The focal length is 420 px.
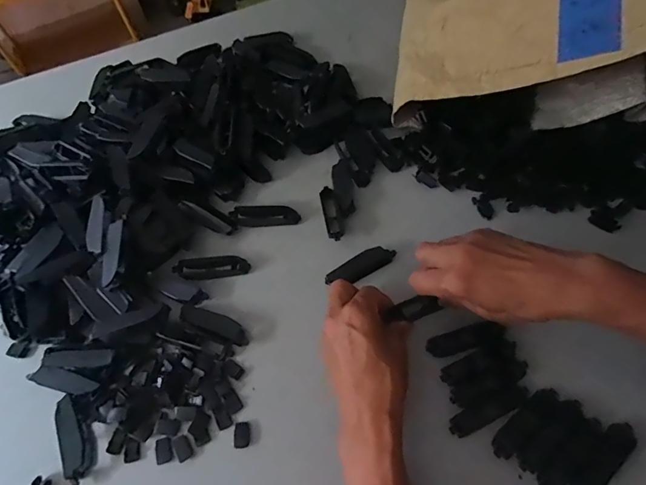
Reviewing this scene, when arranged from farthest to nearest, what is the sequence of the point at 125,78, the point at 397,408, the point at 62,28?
the point at 62,28, the point at 125,78, the point at 397,408

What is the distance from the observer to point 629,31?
380mm

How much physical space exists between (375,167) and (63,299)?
1.177 feet

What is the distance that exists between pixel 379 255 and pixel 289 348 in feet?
0.423

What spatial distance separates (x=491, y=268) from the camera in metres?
0.313

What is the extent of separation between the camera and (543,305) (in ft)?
0.989

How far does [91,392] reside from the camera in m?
0.372

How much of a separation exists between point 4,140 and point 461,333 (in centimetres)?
59.2

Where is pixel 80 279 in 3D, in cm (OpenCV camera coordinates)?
(-23.4, 3.5, 40.6)

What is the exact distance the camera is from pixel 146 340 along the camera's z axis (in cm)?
39.8

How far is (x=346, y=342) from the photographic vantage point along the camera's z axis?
12.93 inches

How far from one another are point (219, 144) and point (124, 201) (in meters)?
0.119

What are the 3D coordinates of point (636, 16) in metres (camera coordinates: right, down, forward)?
(0.281, -0.202, 0.376)

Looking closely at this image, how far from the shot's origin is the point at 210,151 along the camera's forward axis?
0.482 metres

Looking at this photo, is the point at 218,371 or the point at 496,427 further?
the point at 218,371

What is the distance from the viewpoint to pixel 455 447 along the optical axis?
1.128ft

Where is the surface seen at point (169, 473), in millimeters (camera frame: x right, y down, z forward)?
(-128, 192, 350)

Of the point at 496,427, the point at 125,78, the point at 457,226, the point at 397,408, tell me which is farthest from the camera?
the point at 125,78

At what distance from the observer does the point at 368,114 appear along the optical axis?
0.526 m

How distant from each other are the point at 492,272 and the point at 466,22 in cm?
32.1

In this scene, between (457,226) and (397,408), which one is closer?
(397,408)

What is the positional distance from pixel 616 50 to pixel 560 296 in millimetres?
251

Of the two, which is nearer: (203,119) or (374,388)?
(374,388)
